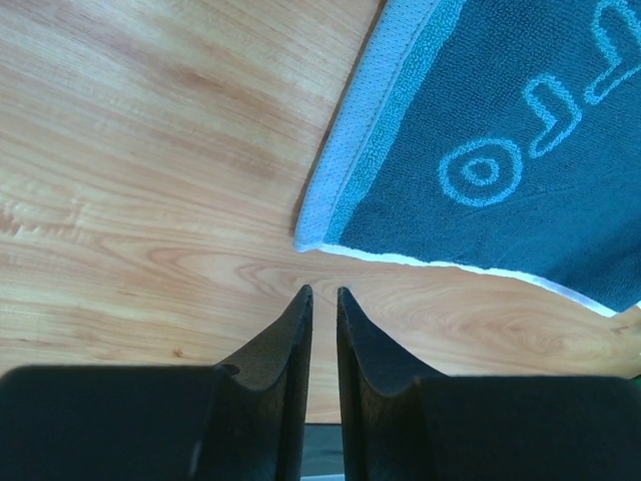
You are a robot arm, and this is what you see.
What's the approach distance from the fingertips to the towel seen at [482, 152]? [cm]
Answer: 6 cm
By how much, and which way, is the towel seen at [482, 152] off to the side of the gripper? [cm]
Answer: right 7 cm
